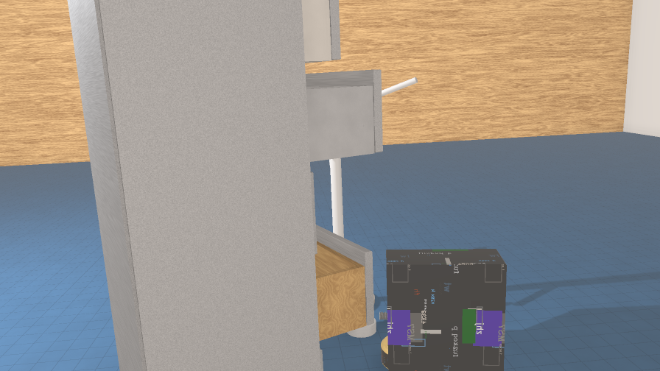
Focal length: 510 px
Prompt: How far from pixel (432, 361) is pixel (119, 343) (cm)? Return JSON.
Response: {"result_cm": 46.5}

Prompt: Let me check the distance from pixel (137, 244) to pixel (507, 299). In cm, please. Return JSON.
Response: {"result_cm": 80.4}

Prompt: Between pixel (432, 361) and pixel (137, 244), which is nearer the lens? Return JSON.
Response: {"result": "pixel (137, 244)"}

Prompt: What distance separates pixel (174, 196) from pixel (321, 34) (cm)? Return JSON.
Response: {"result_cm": 25.4}

